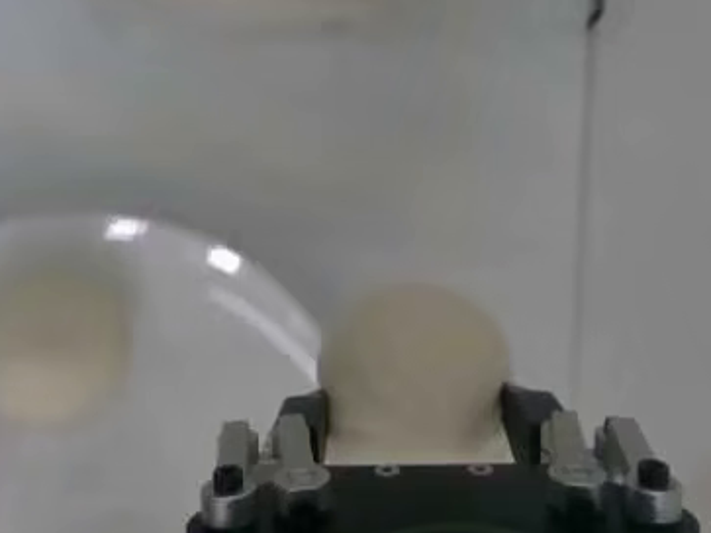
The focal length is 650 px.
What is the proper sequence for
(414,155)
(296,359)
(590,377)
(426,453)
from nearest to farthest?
(426,453) < (296,359) < (414,155) < (590,377)

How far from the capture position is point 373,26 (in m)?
0.468

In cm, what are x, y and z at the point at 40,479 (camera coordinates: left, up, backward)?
(17.3, -11.7, -36.9)

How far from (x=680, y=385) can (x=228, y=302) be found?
423mm

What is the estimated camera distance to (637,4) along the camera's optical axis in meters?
0.578

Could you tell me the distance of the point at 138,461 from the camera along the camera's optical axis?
15.33 inches

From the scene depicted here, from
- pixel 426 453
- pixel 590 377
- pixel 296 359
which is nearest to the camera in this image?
pixel 426 453

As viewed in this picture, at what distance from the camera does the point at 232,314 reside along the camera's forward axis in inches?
16.01

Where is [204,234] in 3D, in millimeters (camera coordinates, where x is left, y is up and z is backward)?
(94, 20, -413)

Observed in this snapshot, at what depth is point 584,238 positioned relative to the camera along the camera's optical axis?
1.776 feet

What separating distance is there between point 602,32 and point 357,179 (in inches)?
11.07

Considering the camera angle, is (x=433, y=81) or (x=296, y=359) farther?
(x=433, y=81)

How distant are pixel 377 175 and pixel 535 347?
0.190 metres

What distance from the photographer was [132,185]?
39.6 centimetres

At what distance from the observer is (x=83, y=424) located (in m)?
0.378

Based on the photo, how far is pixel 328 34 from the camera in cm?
45.3

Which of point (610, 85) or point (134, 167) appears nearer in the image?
point (134, 167)

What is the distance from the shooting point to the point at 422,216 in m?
0.477

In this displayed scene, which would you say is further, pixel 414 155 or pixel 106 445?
pixel 414 155

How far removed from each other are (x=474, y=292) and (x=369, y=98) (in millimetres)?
165

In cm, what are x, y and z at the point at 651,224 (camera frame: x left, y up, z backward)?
(-26.8, 3.8, -57.3)

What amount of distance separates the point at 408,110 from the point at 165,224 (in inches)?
7.76

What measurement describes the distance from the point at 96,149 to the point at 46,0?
0.294 ft
